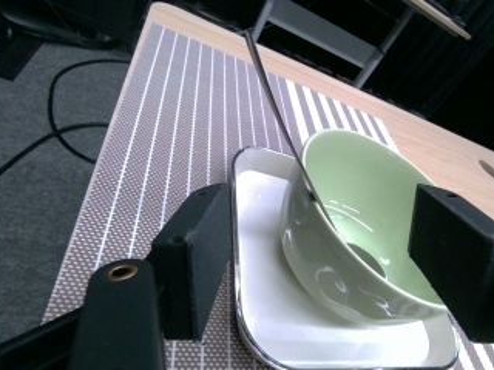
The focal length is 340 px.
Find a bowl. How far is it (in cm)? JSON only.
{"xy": [355, 272], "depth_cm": 14.3}
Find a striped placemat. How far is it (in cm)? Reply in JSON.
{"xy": [192, 113], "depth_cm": 26.6}
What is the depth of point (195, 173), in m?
0.223
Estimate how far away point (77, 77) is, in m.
1.168
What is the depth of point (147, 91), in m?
0.257
